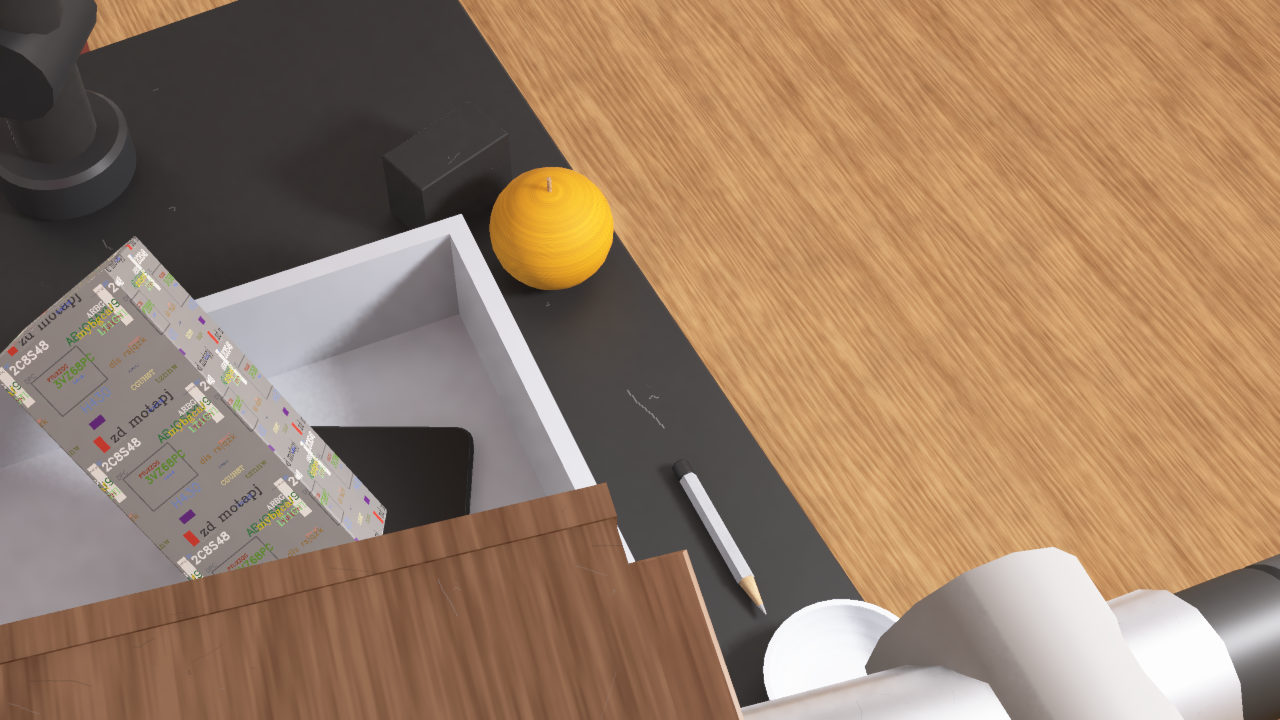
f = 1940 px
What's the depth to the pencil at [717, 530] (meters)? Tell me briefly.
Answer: Around 1.029 m.
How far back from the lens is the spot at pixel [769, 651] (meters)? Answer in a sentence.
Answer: Its depth is about 0.968 m.
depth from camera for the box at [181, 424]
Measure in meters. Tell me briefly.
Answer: About 0.907 m from the camera.
